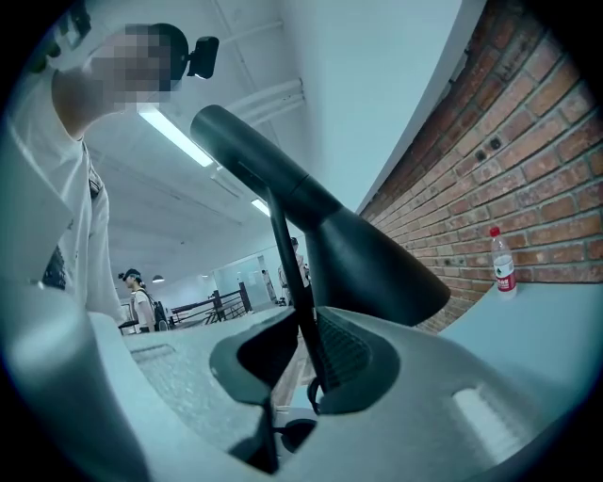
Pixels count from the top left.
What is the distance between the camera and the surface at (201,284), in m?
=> Around 5.110 metres.
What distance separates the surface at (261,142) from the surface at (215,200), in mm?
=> Around 4141 millimetres.
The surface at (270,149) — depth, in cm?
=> Around 11.8 centimetres.
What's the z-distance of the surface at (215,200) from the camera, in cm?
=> Around 340.6 centimetres.
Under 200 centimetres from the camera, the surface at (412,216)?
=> Yes.
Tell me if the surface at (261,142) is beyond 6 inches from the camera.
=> No.
